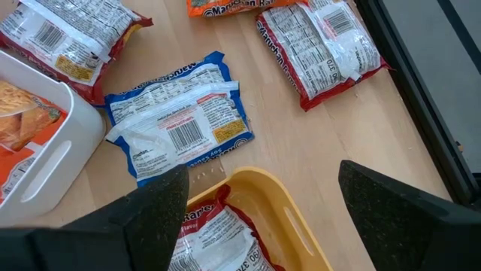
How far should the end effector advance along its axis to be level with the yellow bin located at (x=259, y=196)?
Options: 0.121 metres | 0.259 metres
0.121 metres
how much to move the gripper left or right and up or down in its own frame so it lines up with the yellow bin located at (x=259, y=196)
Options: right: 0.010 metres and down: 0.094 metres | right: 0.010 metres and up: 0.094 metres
right: 0.010 metres and down: 0.094 metres
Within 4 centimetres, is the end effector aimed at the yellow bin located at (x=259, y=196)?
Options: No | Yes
No
